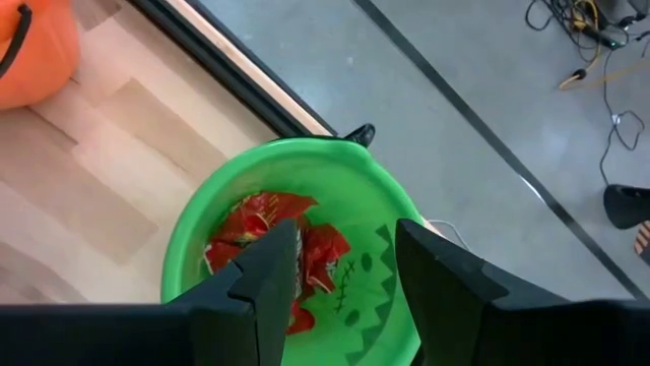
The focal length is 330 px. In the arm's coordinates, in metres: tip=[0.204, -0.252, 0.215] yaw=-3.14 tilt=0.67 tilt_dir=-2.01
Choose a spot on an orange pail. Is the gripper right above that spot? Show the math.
Orange pail: pixel (39, 41)
Spot straight below the gripper: (258, 252)
Error right in the image: about -0.158 m
Error up in the image: about 0.125 m
Image right, in the arm's axes = (cos(yaw), sin(yaw)) = (cos(-3.14), sin(-3.14)) = (-1.000, -0.002)
Image up, in the arm's axes = (-sin(yaw), cos(yaw)) = (0.002, -1.000)
Move = error right * image right + error up * image up = -0.158 * (-1.000, -0.002) + 0.125 * (0.002, -1.000) = (0.158, -0.125) m
Goal = tip + move = (0.204, -0.252) + (0.158, -0.125) = (0.362, -0.377) m
Distance to move = sqrt(0.158^2 + (-0.125)^2) = 0.201 m
Lined up (within 0.02 m)? 0.201 >= 0.02, so no
